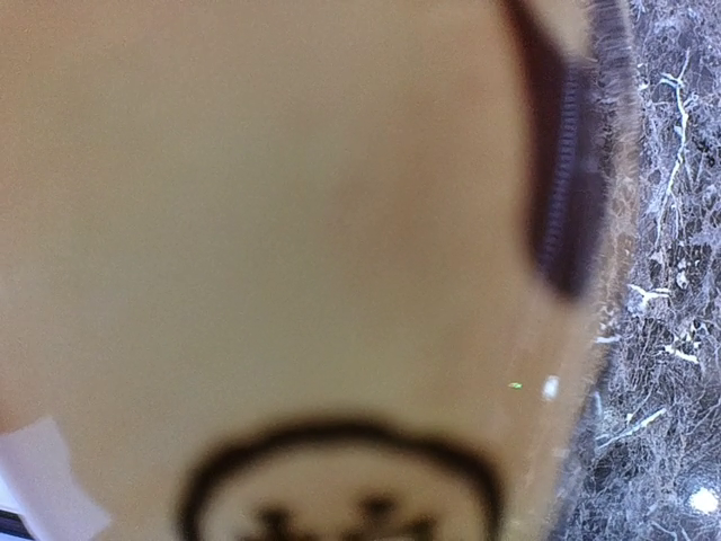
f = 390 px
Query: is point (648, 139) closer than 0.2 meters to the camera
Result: no
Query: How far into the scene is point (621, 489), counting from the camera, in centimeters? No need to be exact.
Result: It's about 28 centimeters away.
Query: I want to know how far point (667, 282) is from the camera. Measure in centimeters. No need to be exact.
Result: Estimated at 29 centimeters.
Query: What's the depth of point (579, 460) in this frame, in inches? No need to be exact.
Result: 13 inches from the camera.
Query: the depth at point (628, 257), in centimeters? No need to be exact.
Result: That's 33 centimeters.
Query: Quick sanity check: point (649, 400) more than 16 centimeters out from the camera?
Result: yes
